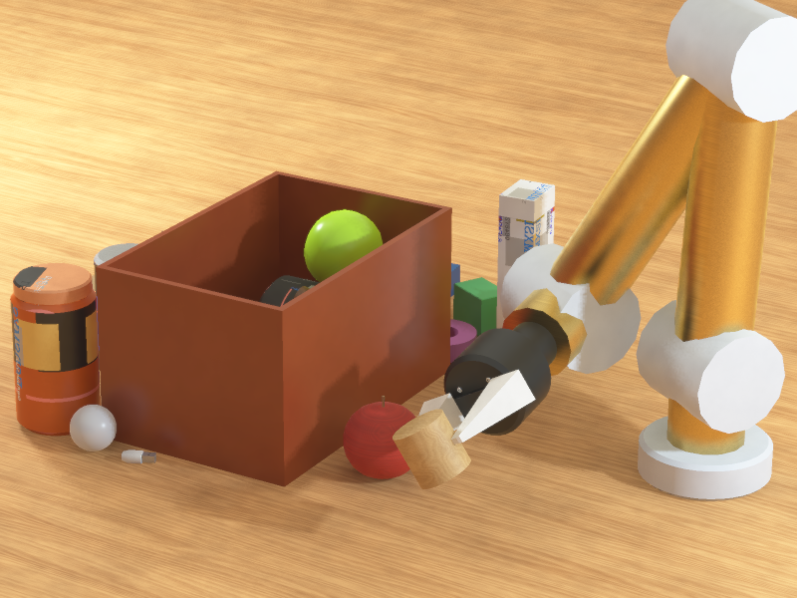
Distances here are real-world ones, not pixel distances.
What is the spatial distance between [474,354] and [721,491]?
0.831 feet

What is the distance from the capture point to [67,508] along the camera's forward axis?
239.0cm

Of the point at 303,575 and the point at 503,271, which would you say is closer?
the point at 303,575

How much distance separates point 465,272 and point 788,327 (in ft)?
1.170

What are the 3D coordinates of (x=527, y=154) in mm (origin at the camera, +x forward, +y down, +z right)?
(3260, -172, 154)

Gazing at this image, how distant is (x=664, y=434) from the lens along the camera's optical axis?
2.455 metres

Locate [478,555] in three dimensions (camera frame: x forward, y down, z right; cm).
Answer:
(231.2, 21.8, 6.8)

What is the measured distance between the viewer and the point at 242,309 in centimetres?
238.8

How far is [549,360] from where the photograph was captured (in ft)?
7.983

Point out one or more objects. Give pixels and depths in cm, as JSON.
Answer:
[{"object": "plug", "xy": [138, 456], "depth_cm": 246.8}, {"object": "ball", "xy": [93, 428], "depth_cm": 247.2}]

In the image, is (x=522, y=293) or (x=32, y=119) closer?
(x=522, y=293)

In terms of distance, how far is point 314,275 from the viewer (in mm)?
2606

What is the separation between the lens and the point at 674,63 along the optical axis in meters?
2.337

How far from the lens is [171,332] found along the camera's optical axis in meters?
2.439

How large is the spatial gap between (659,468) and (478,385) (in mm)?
183

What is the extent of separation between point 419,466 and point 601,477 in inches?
9.12

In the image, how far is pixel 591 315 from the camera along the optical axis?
2.459 meters

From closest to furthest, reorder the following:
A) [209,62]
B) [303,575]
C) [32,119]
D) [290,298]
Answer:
[303,575], [290,298], [32,119], [209,62]
